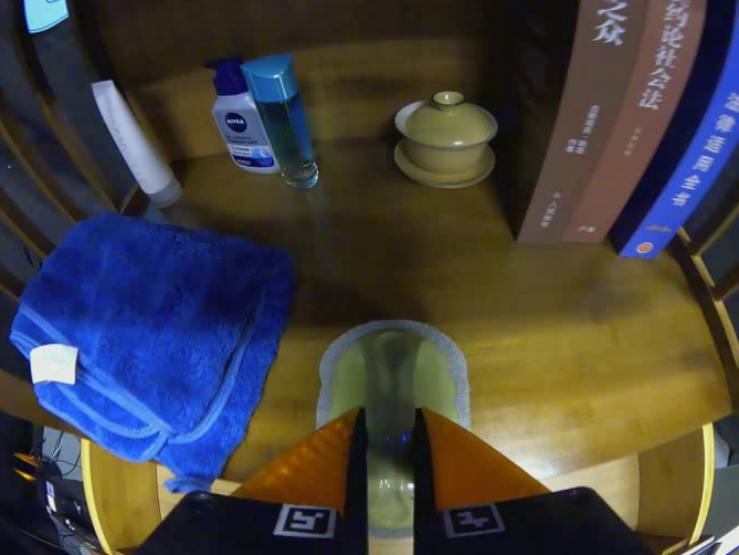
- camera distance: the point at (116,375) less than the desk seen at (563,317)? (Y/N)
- Y
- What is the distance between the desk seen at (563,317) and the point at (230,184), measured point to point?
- 31.9 cm
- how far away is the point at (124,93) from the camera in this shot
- 26.7 cm
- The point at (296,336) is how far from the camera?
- 23.2 cm
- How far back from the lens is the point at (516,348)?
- 21.0 cm
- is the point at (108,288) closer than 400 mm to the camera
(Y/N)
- Y
